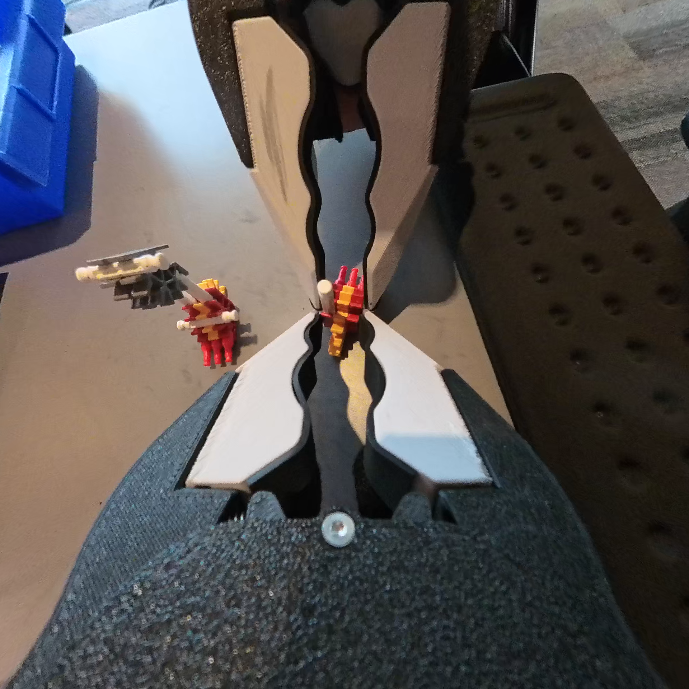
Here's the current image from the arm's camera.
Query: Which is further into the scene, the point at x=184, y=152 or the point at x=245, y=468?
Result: The point at x=184, y=152
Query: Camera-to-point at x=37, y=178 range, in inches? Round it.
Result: 7 inches
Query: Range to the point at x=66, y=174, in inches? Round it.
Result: 9 inches
